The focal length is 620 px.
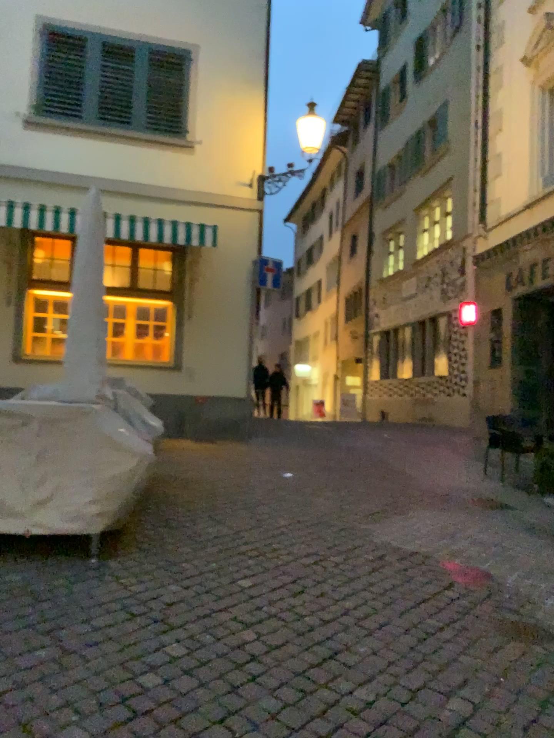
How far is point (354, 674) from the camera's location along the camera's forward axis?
269 centimetres

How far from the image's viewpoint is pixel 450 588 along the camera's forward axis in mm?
3840

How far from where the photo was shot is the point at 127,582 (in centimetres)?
349

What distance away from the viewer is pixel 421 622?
129 inches

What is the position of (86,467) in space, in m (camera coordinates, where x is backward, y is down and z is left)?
(-3.83, 0.66, 1.17)

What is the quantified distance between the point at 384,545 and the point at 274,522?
90 cm

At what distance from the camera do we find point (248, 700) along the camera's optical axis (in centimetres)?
242

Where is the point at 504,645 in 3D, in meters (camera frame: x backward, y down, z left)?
(-3.10, 1.43, -1.15)

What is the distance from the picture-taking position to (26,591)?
128 inches

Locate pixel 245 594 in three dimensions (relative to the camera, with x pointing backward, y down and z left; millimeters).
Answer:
(-3455, 1301, 171)

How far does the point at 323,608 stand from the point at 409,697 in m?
0.85

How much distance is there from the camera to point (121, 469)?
386 centimetres

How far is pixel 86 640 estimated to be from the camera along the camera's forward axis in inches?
110

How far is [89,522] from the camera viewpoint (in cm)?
380
